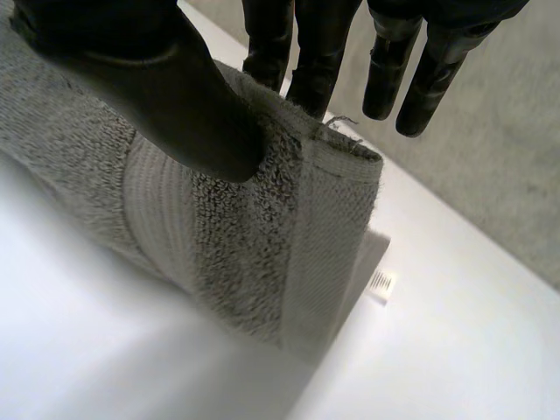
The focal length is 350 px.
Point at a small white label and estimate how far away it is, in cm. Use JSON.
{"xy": [382, 284], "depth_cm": 34.2}
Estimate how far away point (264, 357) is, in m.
0.228
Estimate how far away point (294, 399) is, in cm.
21.9
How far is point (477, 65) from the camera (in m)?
0.569
